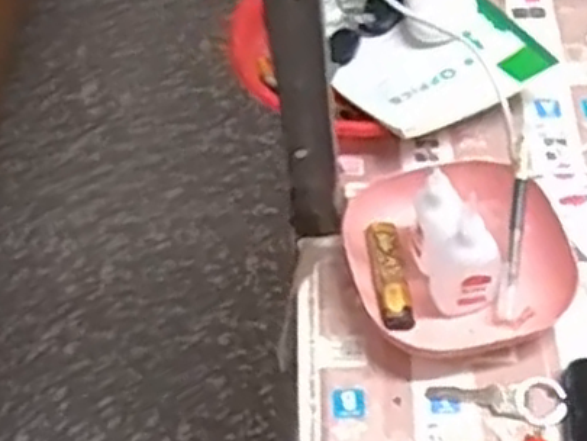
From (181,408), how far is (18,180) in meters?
0.533

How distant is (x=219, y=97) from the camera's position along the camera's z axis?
1.691m

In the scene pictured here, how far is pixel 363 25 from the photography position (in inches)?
28.72

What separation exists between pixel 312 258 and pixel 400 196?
0.238 ft

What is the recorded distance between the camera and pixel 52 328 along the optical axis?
4.683 feet

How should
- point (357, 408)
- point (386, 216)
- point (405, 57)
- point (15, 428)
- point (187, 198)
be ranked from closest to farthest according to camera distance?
point (357, 408)
point (386, 216)
point (405, 57)
point (15, 428)
point (187, 198)

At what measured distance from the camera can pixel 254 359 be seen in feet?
4.447

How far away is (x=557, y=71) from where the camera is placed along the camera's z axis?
72.2cm

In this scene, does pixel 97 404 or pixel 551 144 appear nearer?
pixel 551 144

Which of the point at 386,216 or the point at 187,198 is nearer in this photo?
the point at 386,216

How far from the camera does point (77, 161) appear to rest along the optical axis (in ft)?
5.410

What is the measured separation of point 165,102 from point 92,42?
21.3cm

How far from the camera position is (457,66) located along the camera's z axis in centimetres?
68.9

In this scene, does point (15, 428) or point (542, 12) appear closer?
point (542, 12)

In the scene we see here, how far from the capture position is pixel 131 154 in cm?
163.4

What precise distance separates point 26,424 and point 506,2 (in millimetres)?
902

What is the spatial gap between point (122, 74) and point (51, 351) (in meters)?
0.580

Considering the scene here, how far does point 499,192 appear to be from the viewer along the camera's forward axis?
639 millimetres

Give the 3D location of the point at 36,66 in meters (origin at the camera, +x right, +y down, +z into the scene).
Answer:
(-0.458, -0.276, 1.794)

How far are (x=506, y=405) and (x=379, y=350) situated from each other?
0.085 meters

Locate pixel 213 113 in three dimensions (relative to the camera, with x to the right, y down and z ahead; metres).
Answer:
(-0.135, -0.182, 1.676)

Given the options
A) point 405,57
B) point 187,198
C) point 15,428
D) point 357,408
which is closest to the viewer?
point 357,408

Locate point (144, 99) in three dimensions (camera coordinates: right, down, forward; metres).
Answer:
(-0.259, -0.211, 1.728)
